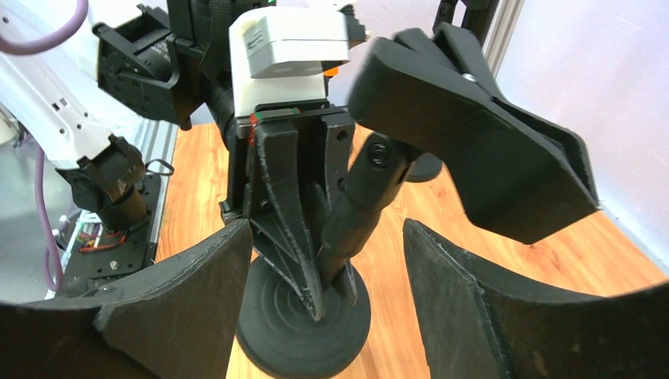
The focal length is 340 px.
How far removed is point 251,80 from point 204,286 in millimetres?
122

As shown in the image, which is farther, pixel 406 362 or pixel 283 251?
pixel 406 362

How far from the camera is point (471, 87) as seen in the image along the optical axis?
100 mm

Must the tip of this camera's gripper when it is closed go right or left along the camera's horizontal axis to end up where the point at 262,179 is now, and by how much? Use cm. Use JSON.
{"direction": "left", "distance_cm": 3.6}

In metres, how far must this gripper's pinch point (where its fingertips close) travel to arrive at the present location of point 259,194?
0.08

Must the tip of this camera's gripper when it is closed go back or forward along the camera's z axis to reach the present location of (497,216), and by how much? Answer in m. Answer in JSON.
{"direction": "back", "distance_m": 0.042}

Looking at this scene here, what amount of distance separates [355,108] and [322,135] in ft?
0.30

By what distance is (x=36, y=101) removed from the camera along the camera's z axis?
35.9 cm

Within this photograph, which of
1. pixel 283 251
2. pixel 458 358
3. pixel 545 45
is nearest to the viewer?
pixel 458 358

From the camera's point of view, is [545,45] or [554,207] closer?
[554,207]

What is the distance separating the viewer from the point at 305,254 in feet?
0.67

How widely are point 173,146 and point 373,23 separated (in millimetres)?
475

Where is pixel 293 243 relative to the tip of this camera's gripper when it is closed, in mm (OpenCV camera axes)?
(-16, 15, 53)

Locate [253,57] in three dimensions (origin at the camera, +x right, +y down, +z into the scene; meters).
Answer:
(-0.038, -0.063, 0.164)

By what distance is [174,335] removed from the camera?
7.6 centimetres

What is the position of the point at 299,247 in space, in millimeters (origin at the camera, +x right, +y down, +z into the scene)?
(-19, 36, 203)

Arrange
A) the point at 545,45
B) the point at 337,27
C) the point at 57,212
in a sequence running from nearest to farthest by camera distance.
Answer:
the point at 337,27 < the point at 57,212 < the point at 545,45

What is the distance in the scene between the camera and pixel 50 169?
0.60 m

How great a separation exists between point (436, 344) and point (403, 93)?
79 millimetres

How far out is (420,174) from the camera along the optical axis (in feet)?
1.95

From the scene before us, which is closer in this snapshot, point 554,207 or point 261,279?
point 554,207

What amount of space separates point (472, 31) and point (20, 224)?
72.4 cm

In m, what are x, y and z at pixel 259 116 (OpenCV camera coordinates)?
(-0.039, -0.039, 0.186)

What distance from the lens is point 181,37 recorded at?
238 mm

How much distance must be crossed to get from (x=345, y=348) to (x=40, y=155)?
0.42 metres

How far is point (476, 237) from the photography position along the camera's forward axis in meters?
0.52

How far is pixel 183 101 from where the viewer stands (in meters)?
0.27
